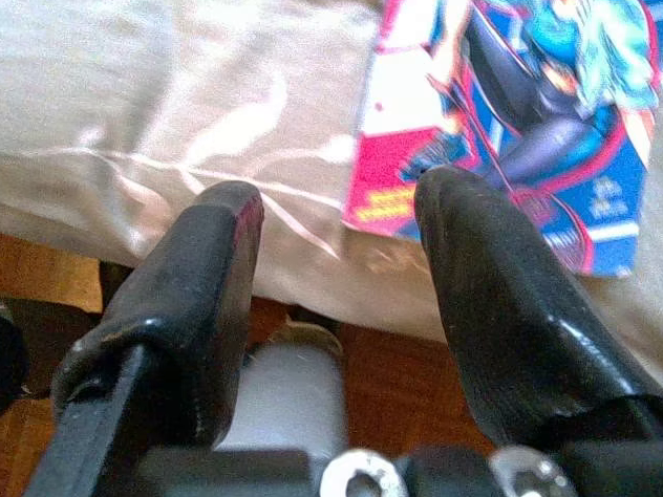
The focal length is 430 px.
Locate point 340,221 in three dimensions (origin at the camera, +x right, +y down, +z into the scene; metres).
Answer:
(0.005, -0.015, 0.236)

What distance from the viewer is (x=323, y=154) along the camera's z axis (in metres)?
0.23

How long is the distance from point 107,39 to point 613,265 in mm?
275

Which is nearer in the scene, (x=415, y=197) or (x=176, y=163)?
(x=415, y=197)

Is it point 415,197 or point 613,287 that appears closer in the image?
point 415,197

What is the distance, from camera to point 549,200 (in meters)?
0.18

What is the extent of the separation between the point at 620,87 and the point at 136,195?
0.26 meters

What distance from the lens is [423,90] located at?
20.1cm

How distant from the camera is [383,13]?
21.9 centimetres

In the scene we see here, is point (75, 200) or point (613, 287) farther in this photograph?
point (75, 200)

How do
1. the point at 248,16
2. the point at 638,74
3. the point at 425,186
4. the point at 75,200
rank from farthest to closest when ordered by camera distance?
the point at 75,200, the point at 248,16, the point at 638,74, the point at 425,186

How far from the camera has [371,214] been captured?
203mm

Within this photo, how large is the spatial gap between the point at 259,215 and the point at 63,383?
2.00 inches

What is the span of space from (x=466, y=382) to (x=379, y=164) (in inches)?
5.66

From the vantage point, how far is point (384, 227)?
0.20m

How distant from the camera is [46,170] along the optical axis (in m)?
0.25

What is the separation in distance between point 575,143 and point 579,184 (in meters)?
0.02

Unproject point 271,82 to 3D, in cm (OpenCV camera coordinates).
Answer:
(-3.3, -9.0, 22.6)

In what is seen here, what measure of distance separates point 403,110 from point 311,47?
0.07m

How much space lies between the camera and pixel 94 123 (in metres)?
0.23

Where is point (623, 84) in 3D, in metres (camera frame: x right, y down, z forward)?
(0.128, -0.072, 0.182)

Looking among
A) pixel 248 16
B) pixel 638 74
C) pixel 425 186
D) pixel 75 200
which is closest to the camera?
pixel 425 186

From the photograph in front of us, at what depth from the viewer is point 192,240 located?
66mm
